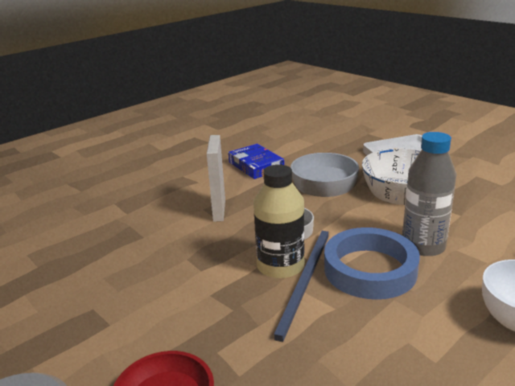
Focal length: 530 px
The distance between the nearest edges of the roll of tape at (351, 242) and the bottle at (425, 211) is 1.0 cm.
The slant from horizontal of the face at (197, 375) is 49°.
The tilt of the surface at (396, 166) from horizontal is 67°.
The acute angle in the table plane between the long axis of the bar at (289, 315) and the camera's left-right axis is 70°.
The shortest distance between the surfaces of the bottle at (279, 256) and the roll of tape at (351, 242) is 2.3 cm.
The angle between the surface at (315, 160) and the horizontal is 80°.
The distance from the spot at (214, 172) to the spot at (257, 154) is 18.3 cm.
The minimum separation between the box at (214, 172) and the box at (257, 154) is 7.2 cm.
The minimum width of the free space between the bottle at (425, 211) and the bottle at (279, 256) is 12.1 cm.
